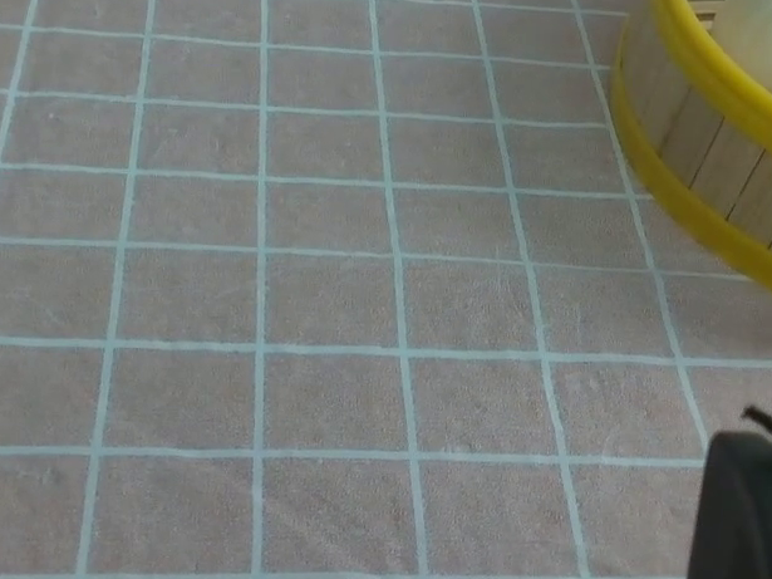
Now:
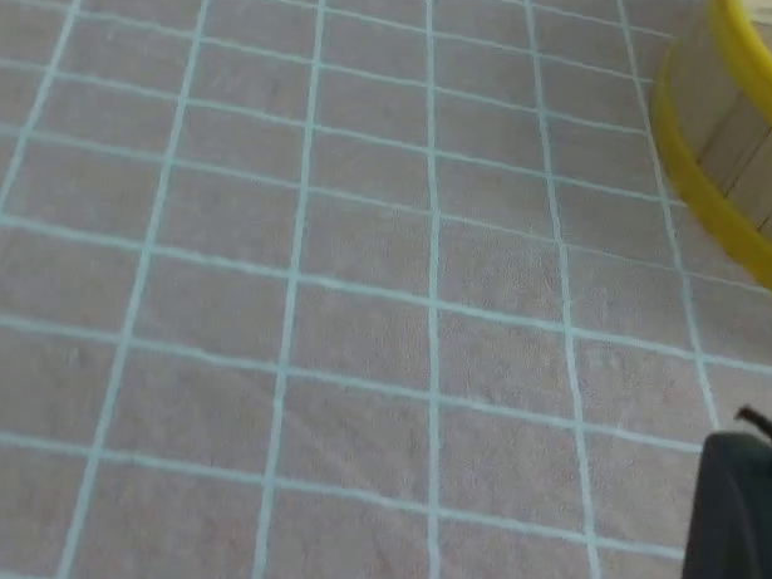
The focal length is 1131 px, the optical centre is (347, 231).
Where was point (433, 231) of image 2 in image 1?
[398, 275]
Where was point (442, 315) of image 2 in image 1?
[414, 364]
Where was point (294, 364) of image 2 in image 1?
[268, 446]
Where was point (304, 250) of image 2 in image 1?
[268, 318]
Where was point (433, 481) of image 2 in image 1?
[421, 548]
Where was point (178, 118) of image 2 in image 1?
[129, 194]
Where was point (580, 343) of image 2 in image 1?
[557, 369]
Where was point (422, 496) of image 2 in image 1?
[411, 567]
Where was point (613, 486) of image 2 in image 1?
[602, 521]
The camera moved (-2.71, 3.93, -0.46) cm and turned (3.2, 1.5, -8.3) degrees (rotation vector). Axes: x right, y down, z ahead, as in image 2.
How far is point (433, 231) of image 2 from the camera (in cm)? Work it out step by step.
In image 1: (398, 275)
Lens distortion: small
With the camera's turn undone = (398, 275) rotated by (-3.2, -1.5, 8.3) degrees = (357, 343)
Shift in y = 343 - 231 = 112 px
Pixels from centre = 343 - 231 = 112 px
Depth = (focal length * move down - pixels from centre * move ahead) / shift = (1131 * 3.93 - 112 * (-0.46)) / 112 = (4444.83 - (-51.52)) / 112 = 4496.35 / 112 = 40.1 cm
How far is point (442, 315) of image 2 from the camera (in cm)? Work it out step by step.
In image 1: (414, 364)
Lens distortion: small
With the camera's turn undone = (414, 364) rotated by (-3.2, -1.5, 8.3) degrees = (360, 434)
Shift in y = 434 - 315 = 119 px
Pixels from centre = 434 - 231 = 203 px
Depth = (focal length * move down - pixels from centre * move ahead) / shift = (1131 * 3.93 - 203 * (-0.46)) / 119 = (4444.83 - (-93.38)) / 119 = 4538.21 / 119 = 38.1 cm
